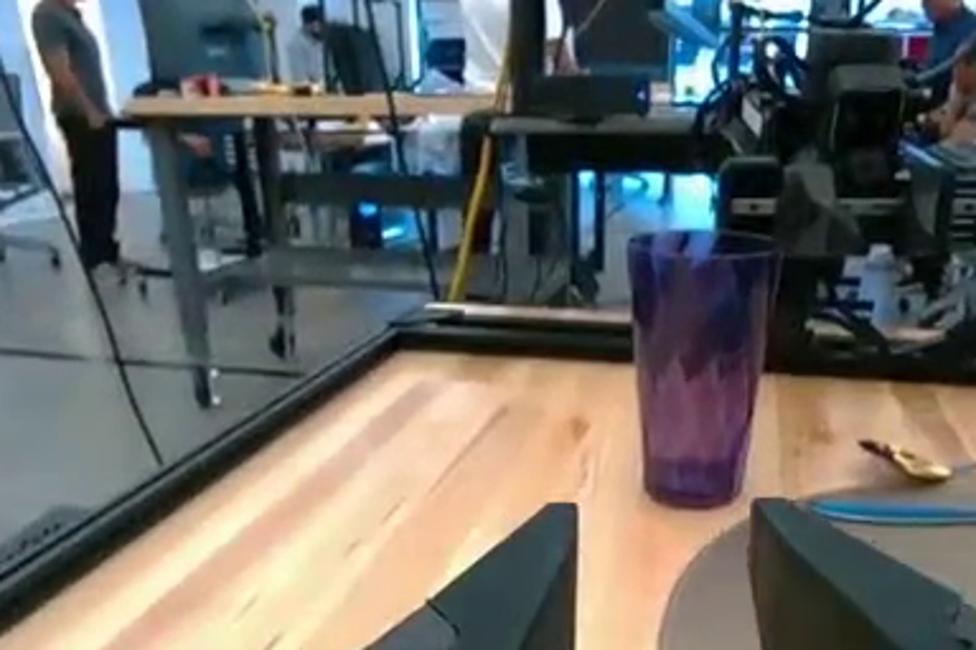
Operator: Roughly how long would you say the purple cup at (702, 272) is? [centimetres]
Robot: The span of the purple cup at (702, 272) along its longest direction is 17.0 centimetres.
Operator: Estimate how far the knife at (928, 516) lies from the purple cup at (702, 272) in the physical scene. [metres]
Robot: The distance from the purple cup at (702, 272) to the knife at (928, 516) is 0.207 metres.
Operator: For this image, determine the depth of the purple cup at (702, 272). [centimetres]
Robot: The camera is separated from the purple cup at (702, 272) by 45.1 centimetres.
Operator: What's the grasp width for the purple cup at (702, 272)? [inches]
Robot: The estimated width of the purple cup at (702, 272) is 2.9 inches.
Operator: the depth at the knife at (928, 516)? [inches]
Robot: Looking through the camera, the knife at (928, 516) is about 19.6 inches away.
